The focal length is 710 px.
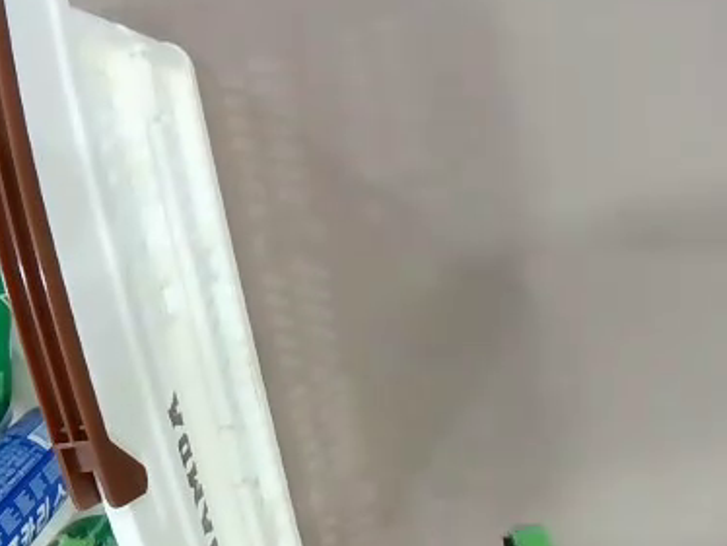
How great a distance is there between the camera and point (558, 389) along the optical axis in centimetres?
37.4

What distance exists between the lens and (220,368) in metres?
0.317

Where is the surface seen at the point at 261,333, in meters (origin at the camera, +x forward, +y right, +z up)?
(0.372, -0.054, -0.032)

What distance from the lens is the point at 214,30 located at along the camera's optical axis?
0.343 metres

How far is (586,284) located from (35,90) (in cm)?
28.7

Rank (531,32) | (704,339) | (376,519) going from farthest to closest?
(376,519)
(704,339)
(531,32)

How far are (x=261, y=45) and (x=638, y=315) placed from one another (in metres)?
0.243

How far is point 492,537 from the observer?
1.284ft

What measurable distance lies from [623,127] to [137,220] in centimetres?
24.7

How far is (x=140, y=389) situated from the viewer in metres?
0.198

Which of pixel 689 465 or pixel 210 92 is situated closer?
pixel 210 92

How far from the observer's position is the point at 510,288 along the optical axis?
0.364 m

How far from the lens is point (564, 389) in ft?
1.226

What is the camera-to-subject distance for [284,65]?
1.136ft

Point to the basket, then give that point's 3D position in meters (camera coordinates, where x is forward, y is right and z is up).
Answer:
[172,443], at (0.219, -0.062, -0.055)

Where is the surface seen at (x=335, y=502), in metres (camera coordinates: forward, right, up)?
(0.389, -0.015, -0.131)

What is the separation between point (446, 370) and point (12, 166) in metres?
0.264

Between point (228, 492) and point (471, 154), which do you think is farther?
point (471, 154)
